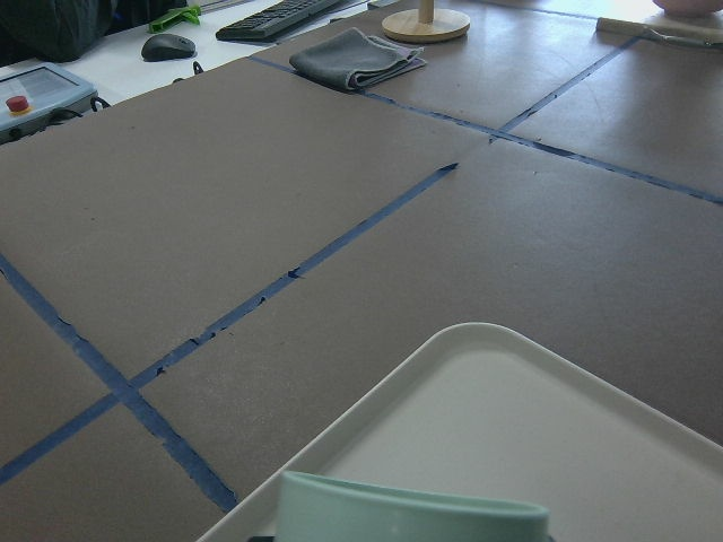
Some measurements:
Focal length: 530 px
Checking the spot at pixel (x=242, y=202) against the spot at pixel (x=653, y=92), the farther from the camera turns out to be the spot at pixel (x=653, y=92).
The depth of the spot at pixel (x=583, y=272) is 34 centimeters.
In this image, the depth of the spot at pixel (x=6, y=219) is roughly 44 centimeters.
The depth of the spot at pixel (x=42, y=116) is 80 centimeters.
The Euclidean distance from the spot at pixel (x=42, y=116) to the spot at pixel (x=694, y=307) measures 88 centimeters.
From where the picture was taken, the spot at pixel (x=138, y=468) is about 25 centimeters away.
